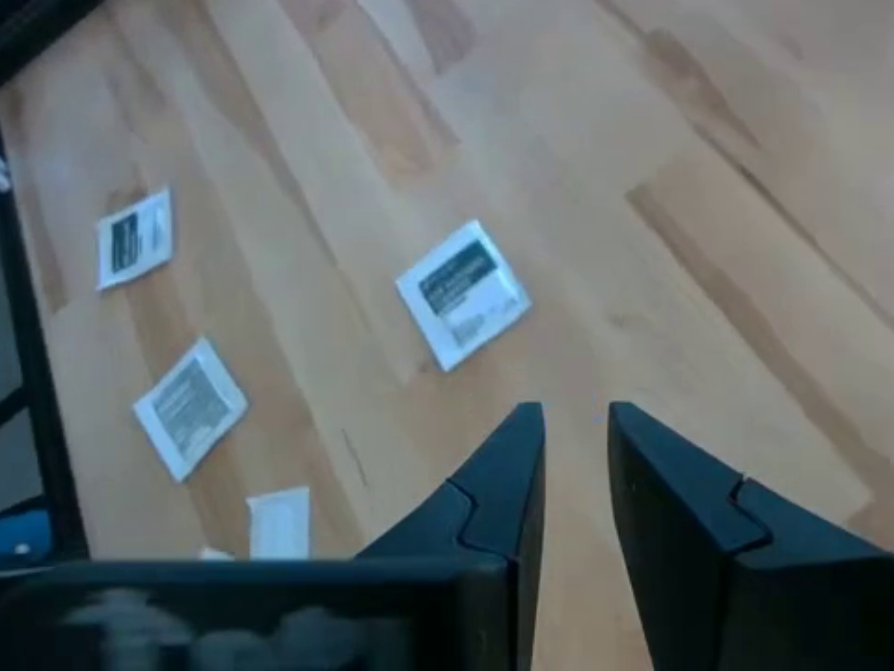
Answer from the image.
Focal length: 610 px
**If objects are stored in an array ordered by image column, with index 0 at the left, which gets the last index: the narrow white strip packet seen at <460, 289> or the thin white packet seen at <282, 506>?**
the narrow white strip packet

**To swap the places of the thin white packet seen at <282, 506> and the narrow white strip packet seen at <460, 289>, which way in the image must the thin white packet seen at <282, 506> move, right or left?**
right

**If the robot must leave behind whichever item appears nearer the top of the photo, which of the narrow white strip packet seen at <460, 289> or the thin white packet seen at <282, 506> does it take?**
the thin white packet

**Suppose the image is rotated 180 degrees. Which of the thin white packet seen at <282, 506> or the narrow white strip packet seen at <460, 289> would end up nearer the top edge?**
the thin white packet

